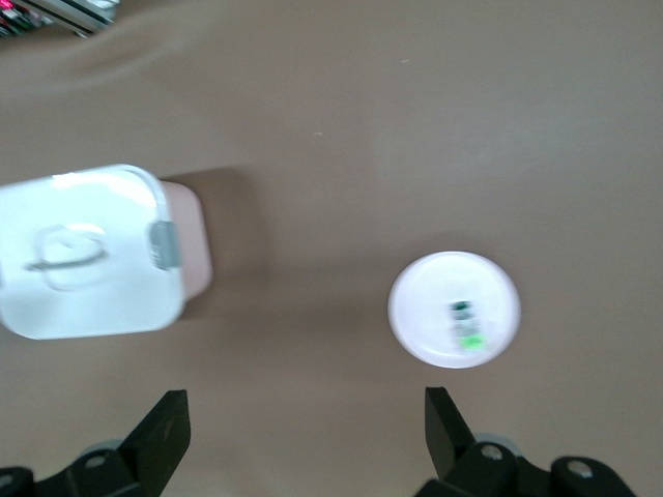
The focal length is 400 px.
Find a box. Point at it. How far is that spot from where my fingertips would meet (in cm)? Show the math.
Where the fingertips would meet: pixel (307, 396), depth ≈ 16.4 cm
Box: pixel (88, 254), depth ≈ 57.5 cm
Ahead = object depth − fingertip depth = 57.5 − 16.4 = 41.1 cm
Right of the fingertips ≈ -34.4 cm
Down from the fingertips ≈ -5.4 cm
Total distance = √(ahead² + right² + down²) = √(41.1² + (-34.4)² + (-5.4)²) = 53.9 cm
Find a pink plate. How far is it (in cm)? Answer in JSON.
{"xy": [453, 310], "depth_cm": 61.6}
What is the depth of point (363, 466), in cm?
69.9
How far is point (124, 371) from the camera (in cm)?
78.3
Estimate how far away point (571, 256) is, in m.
0.58
